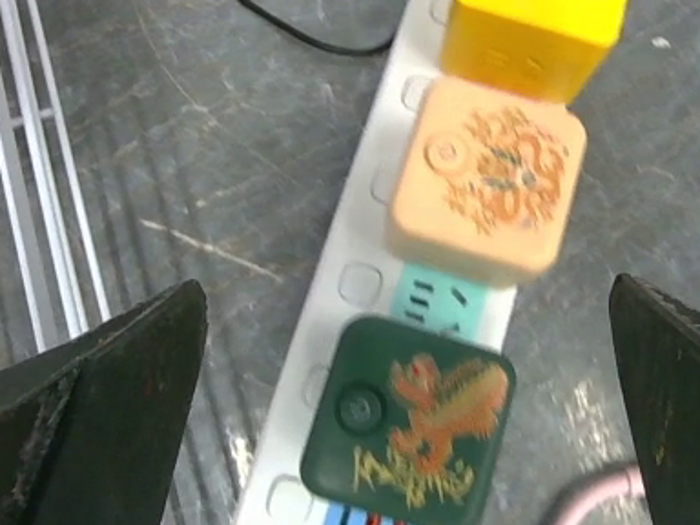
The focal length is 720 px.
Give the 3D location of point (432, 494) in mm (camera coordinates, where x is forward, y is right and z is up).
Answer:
(213, 25, -68)

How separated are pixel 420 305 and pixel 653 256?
0.112m

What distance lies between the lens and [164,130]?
1.079 ft

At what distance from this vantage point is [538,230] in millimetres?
223

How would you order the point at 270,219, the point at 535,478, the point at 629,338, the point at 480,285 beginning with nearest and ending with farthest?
the point at 629,338 → the point at 480,285 → the point at 535,478 → the point at 270,219

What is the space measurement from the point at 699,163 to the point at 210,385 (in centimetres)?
23.8

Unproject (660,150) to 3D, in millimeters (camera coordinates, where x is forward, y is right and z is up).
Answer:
(315, 143, 52)

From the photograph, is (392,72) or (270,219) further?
(270,219)

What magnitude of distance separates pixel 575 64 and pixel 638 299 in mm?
150

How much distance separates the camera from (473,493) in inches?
8.35

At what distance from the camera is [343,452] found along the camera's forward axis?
0.707ft

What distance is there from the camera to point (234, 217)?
32.0cm

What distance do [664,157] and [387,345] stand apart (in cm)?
17.8

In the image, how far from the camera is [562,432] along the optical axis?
0.977ft

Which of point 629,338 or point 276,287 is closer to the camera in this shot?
point 629,338

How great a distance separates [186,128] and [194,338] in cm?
20.2

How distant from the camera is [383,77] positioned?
29.9 cm

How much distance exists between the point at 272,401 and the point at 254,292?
0.055 meters

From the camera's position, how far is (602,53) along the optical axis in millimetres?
240

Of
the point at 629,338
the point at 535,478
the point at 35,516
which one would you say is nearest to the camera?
the point at 35,516

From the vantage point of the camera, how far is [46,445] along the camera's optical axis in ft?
0.298

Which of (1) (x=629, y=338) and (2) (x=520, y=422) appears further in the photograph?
(2) (x=520, y=422)

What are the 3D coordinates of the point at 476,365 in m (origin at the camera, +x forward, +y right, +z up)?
(0.217, 0.039, -0.031)
